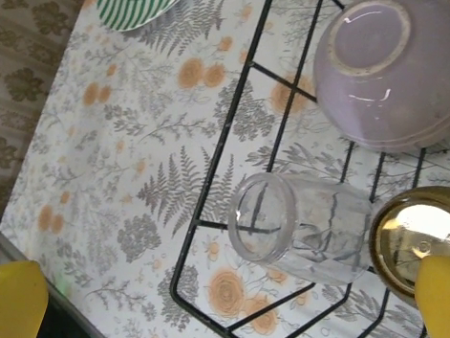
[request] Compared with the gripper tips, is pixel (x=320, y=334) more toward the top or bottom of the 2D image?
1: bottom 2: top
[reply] 1
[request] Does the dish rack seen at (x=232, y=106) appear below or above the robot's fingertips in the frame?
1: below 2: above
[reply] 2
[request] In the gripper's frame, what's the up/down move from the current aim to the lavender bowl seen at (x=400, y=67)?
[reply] 1.6 cm up
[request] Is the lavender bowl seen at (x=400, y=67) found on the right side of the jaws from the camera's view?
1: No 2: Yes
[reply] 2
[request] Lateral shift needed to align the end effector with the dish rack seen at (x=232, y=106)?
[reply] 0.4 cm to the right
